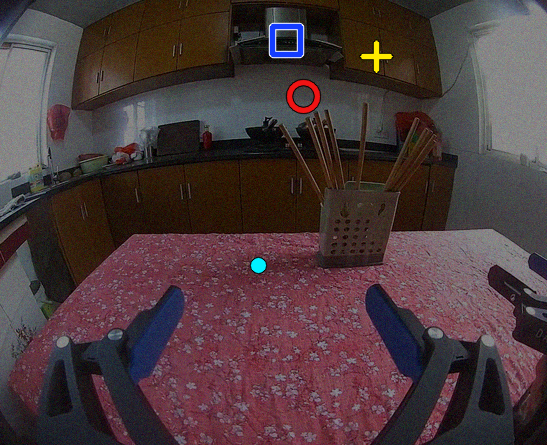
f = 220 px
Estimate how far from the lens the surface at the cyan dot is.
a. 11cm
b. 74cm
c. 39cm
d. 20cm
c. 39cm
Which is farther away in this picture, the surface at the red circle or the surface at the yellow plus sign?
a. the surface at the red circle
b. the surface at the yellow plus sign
a. the surface at the red circle
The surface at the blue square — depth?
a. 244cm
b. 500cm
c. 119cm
c. 119cm
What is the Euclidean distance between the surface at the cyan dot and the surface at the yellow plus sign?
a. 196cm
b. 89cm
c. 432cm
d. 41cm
a. 196cm
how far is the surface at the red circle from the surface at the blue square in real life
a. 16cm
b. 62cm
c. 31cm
b. 62cm
